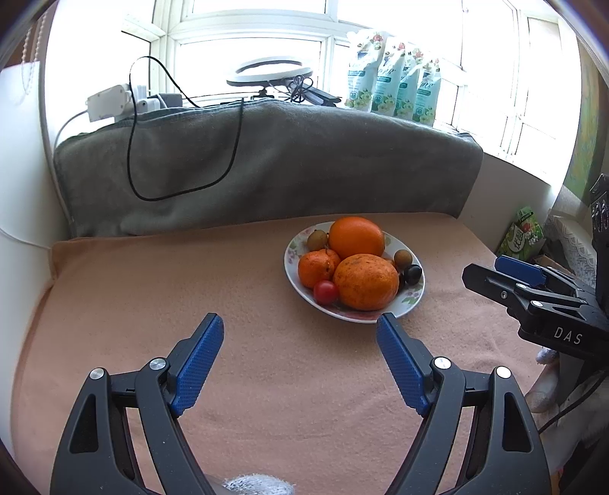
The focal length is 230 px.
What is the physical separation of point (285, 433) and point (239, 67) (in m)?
0.79

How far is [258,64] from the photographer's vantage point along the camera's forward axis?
0.54m

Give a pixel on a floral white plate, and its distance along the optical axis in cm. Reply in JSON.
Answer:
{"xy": [412, 300], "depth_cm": 24.0}

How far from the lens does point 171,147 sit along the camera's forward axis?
0.827 ft

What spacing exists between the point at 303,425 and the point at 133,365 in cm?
18.1

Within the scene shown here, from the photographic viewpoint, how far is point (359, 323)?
0.812 feet

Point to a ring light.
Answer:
(270, 74)

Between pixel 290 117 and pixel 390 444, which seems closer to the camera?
pixel 390 444

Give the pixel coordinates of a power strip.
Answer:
(108,102)

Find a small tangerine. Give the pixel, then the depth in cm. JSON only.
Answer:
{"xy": [316, 266], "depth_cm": 24.1}

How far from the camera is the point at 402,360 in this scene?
80 millimetres

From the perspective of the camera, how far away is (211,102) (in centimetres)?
78.9

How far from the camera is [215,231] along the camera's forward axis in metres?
0.35

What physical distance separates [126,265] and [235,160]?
0.23 metres

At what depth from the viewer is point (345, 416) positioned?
0.16 metres

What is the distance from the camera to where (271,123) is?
10.89 inches

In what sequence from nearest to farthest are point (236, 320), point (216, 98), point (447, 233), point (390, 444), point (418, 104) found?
point (390, 444), point (236, 320), point (447, 233), point (418, 104), point (216, 98)

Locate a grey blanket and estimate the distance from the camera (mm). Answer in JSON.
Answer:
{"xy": [304, 160], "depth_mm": 308}

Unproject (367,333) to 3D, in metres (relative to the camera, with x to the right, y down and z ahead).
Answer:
(0.072, 0.087, 0.237)

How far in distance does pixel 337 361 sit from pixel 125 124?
1.342 ft

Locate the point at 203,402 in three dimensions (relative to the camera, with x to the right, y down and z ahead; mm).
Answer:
(-86, 134, 166)

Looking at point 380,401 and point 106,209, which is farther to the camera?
point 106,209

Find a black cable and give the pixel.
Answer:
[182, 192]
